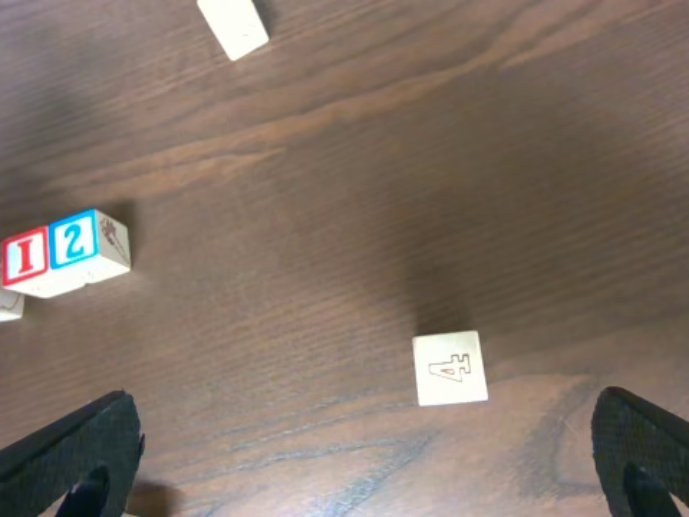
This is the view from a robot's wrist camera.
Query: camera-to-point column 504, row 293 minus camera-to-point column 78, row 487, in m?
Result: 0.150 m, approximately.
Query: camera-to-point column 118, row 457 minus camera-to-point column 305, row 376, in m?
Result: -0.152 m, approximately.
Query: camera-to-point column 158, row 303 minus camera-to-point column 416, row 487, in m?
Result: 0.054 m, approximately.
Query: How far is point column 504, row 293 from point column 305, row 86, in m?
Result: 0.178 m
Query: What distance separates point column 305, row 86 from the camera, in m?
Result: Depth: 0.298 m.
